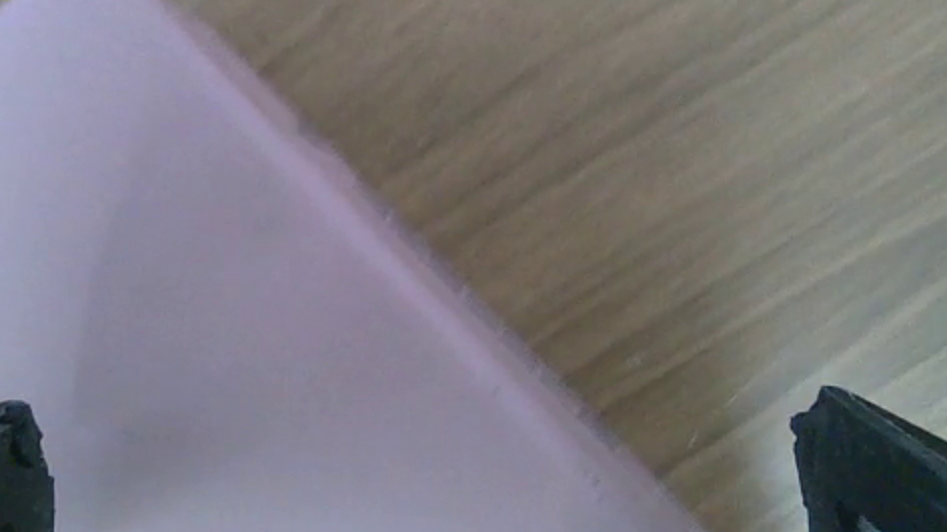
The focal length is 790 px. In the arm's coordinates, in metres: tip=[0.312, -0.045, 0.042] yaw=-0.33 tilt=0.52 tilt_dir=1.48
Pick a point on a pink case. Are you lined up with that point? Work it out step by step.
Pink case: at (307, 451)
Spot straight below the gripper: (423, 441)
Error right in the picture ≈ -0.015 m
Error up in the picture ≈ -0.001 m
Picture right, in the arm's axes = (cos(yaw), sin(yaw)) = (cos(-0.33), sin(-0.33)) = (0.946, -0.324)
Picture up, in the arm's axes = (-sin(yaw), cos(yaw)) = (0.324, 0.946)
Move = error right × picture right + error up × picture up = -0.015 × (0.946, -0.324) + (-0.001) × (0.324, 0.946) = (-0.015, 0.004) m
New position = tip + move = (0.312, -0.045) + (-0.015, 0.004) = (0.297, -0.041) m
Distance to move = √((-0.015)² + 0.004²) = 0.016 m
Lined up (within 0.02 m)? 0.016 < 0.02, so yes
